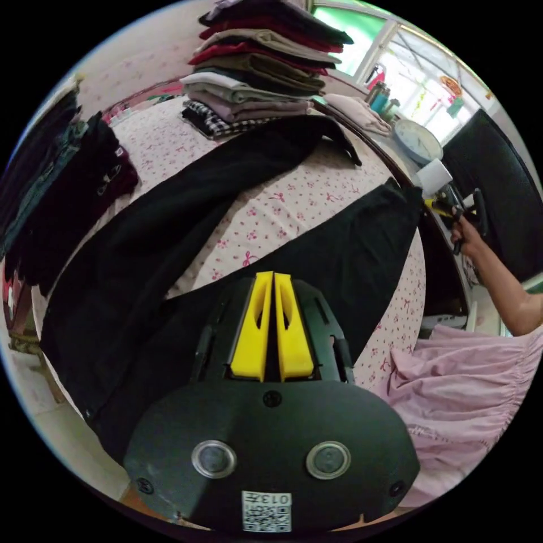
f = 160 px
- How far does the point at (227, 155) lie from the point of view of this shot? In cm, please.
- Around 27.2 cm.
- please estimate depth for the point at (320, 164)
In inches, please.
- Approximately 14.6 in.
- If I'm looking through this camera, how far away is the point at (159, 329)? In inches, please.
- Looks like 7.8 in.
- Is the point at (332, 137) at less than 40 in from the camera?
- Yes
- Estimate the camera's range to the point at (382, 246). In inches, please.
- Somewhere near 12.5 in.
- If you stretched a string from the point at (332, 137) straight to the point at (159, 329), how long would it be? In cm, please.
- That's roughly 68.3 cm.
